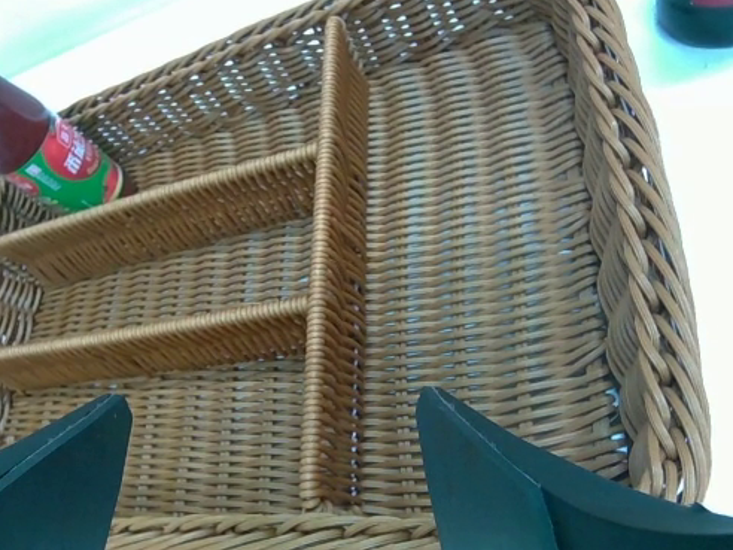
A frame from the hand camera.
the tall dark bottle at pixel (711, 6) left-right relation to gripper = right
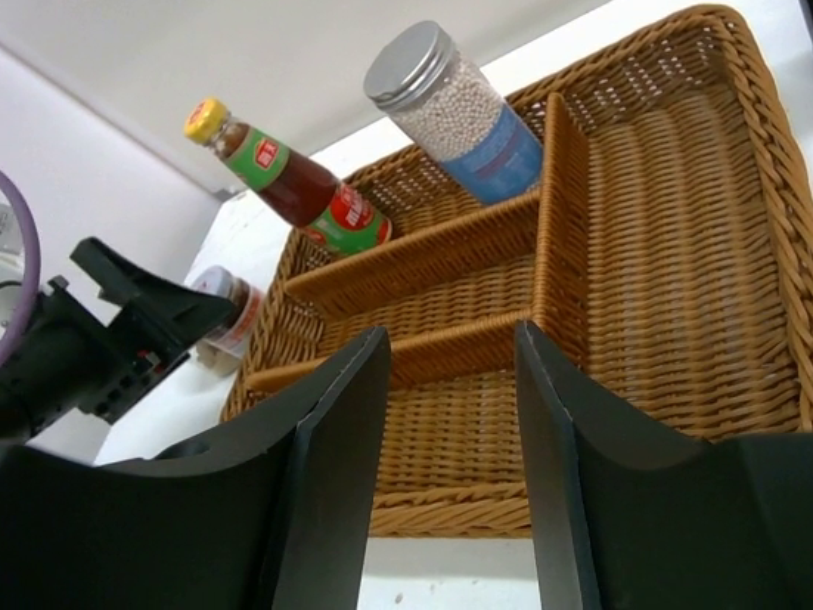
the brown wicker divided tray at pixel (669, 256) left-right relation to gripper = right
